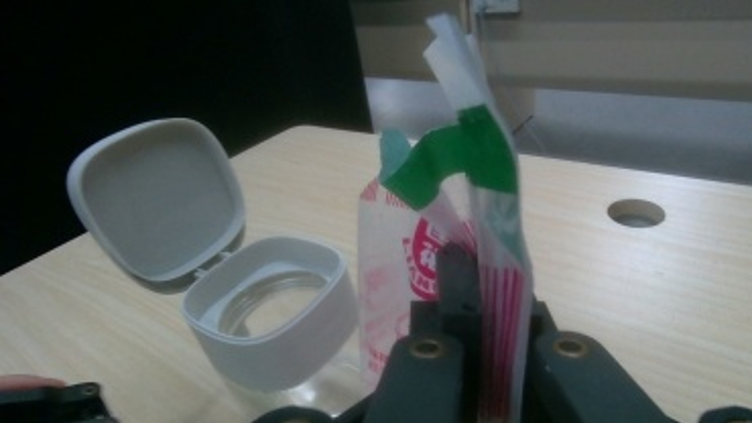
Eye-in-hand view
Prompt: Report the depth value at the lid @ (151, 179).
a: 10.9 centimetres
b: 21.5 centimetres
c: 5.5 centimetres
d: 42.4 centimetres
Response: b: 21.5 centimetres

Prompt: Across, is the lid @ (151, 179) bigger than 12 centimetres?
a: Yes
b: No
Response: b: No

